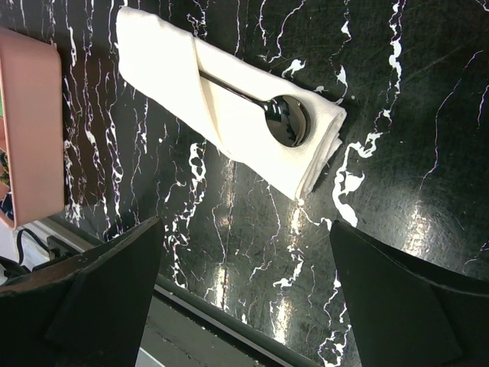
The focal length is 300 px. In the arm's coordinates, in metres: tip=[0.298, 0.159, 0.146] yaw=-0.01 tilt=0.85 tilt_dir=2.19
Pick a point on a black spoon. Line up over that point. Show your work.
Black spoon: pixel (289, 121)
Spot straight below the gripper: (332, 181)
Gap right in the image ≈ -0.029 m
Gap up in the image ≈ 0.051 m
Image right, in the arm's axes = (cos(yaw), sin(yaw)) = (cos(-0.01), sin(-0.01)) = (1.000, -0.010)
Image up, in the arm's axes = (-sin(yaw), cos(yaw)) = (0.010, 1.000)
Move = gap right × image right + gap up × image up = -0.029 × (1.000, -0.010) + 0.051 × (0.010, 1.000) = (-0.028, 0.051) m
Target = tip + move = (0.298, 0.159) + (-0.028, 0.051) = (0.270, 0.210) m
Distance to move = √((-0.028)² + 0.051²) = 0.058 m
Already lined up (within 0.02 m)? 0.058 ≥ 0.02, so no
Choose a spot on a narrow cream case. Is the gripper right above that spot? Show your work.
Narrow cream case: pixel (228, 92)
Spot straight below the gripper: (332, 181)
Gap right in the image ≈ -0.094 m
Gap up in the image ≈ 0.078 m
Image right, in the arm's axes = (cos(yaw), sin(yaw)) = (cos(-0.01), sin(-0.01)) = (1.000, -0.010)
Image up, in the arm's axes = (-sin(yaw), cos(yaw)) = (0.010, 1.000)
Move = gap right × image right + gap up × image up = -0.094 × (1.000, -0.010) + 0.078 × (0.010, 1.000) = (-0.093, 0.079) m
Target = tip + move = (0.298, 0.159) + (-0.093, 0.079) = (0.205, 0.238) m
Distance to move = √((-0.093)² + 0.079²) = 0.122 m
Lined up (within 0.02 m)? 0.122 ≥ 0.02, so no
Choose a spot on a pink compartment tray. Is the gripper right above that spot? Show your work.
Pink compartment tray: pixel (31, 122)
Spot straight below the gripper: (332, 181)
Gap right in the image ≈ -0.434 m
Gap up in the image ≈ 0.054 m
Image right, in the arm's axes = (cos(yaw), sin(yaw)) = (cos(-0.01), sin(-0.01)) = (1.000, -0.010)
Image up, in the arm's axes = (-sin(yaw), cos(yaw)) = (0.010, 1.000)
Move = gap right × image right + gap up × image up = -0.434 × (1.000, -0.010) + 0.054 × (0.010, 1.000) = (-0.433, 0.058) m
Target = tip + move = (0.298, 0.159) + (-0.433, 0.058) = (-0.135, 0.217) m
Distance to move = √((-0.433)² + 0.058²) = 0.437 m
Lined up (within 0.02 m)? 0.437 ≥ 0.02, so no
